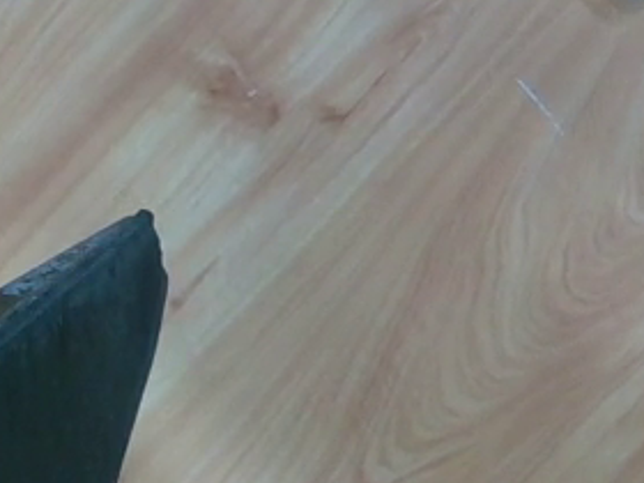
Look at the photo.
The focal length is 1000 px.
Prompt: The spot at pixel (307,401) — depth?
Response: 32 cm

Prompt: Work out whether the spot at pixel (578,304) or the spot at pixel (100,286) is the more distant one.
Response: the spot at pixel (578,304)

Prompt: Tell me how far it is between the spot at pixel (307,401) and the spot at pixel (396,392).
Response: 3 cm

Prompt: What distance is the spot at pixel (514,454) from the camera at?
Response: 31 cm

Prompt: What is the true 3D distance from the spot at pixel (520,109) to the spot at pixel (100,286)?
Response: 21 cm

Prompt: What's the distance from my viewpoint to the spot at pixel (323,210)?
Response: 32 cm

